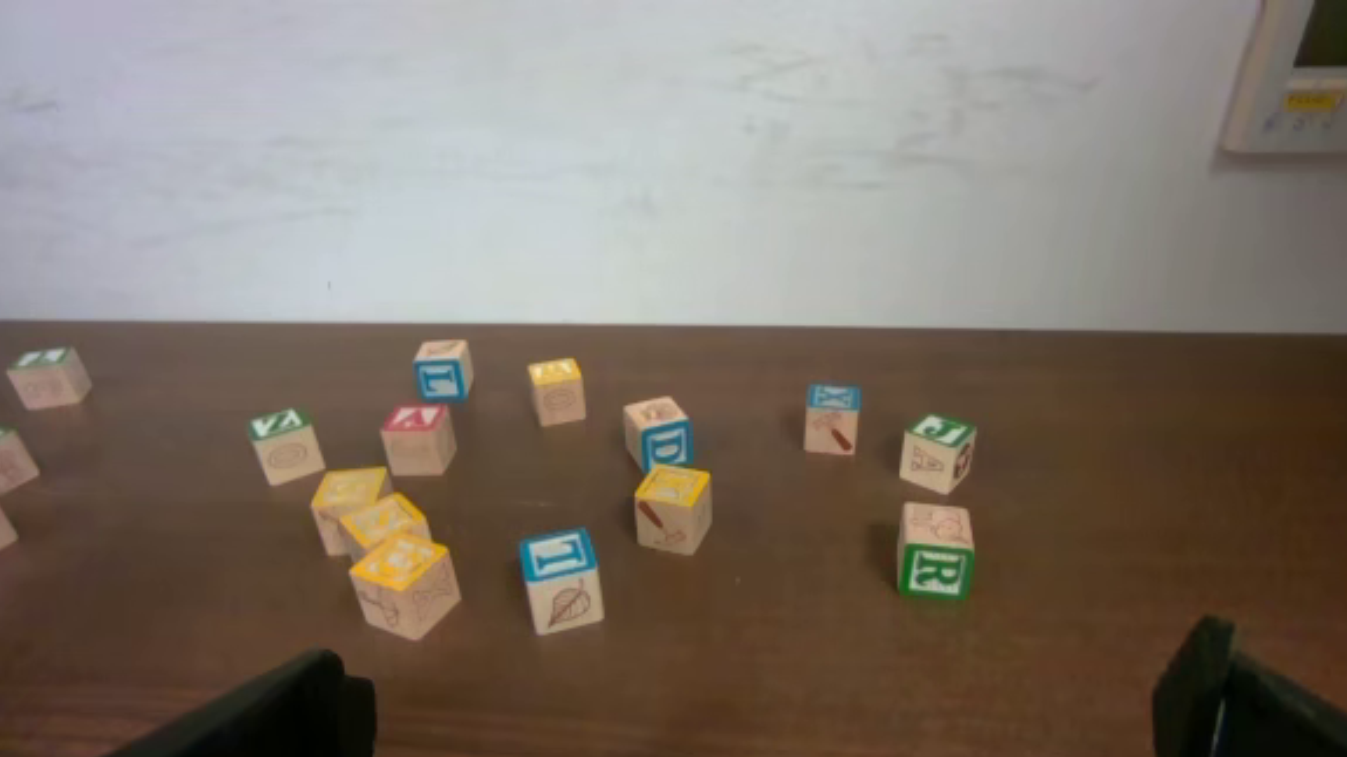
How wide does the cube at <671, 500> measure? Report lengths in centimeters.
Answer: approximately 3.7 cm
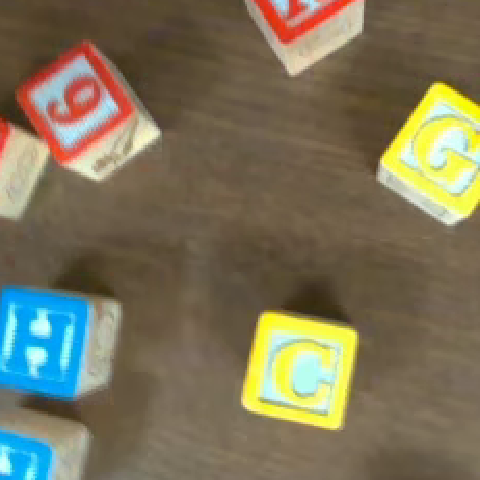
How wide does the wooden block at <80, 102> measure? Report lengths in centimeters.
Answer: approximately 3.2 cm
